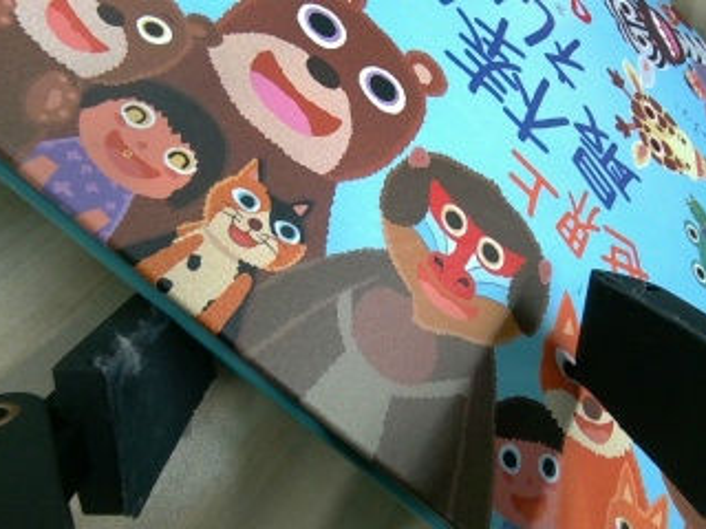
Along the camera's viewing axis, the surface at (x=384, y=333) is 7.8 cm out.
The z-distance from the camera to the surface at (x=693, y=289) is 13.6 cm.
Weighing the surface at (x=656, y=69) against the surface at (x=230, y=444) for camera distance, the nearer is the surface at (x=230, y=444).
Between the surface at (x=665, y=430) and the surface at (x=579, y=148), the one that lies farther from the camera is the surface at (x=579, y=148).
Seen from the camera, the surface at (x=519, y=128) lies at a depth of 12.2 cm.
